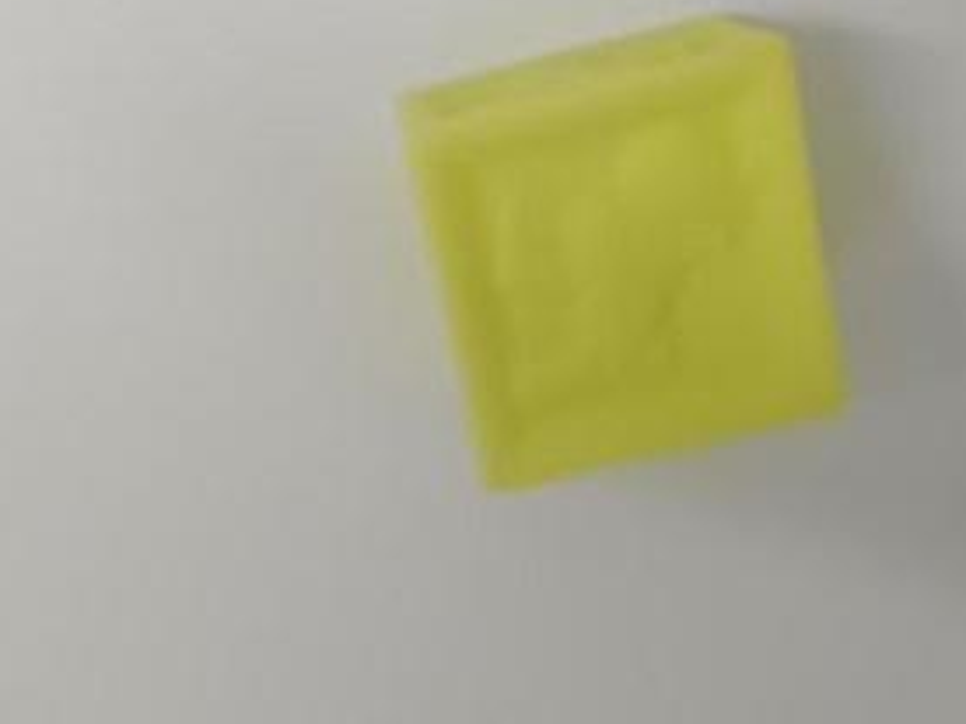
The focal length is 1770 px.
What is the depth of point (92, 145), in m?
0.295
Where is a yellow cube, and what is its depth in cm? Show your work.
Location: (621, 215)
Opposite edges: (447, 290), (812, 206)
Size in the image = sqrt((812 - 447)^2 + (290 - 206)^2) = 375 px
True size: about 5.2 cm
Distance = focal length * true size / size in the image = 1770 * 5.2 / 375 = 24.5 cm
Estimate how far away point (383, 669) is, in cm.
32.0
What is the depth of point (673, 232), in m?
0.249
